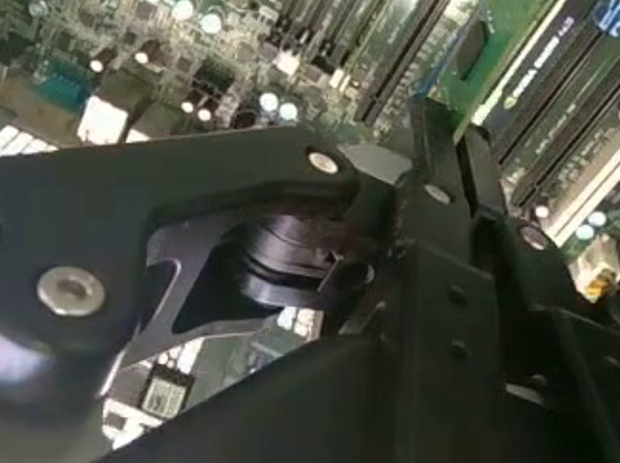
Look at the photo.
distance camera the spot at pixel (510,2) Its depth is about 6.3 inches.
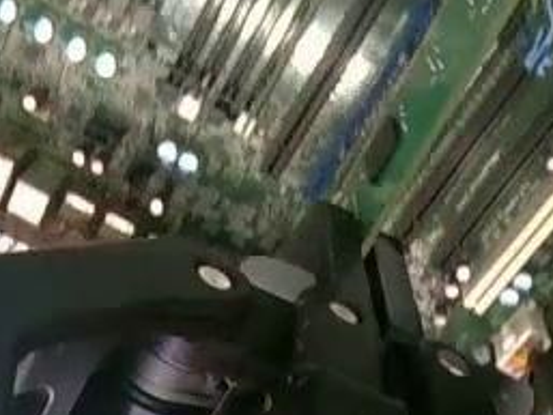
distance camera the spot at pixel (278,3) Its depth is about 12.6 inches.
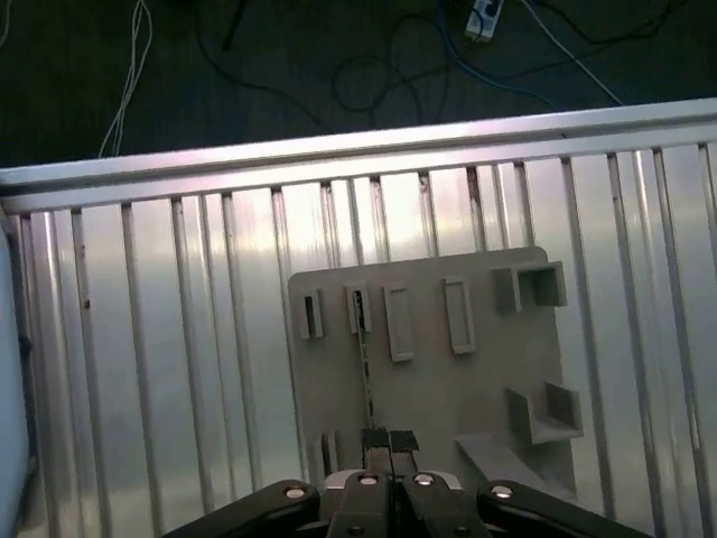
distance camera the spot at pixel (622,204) Its depth is about 14.4 inches.
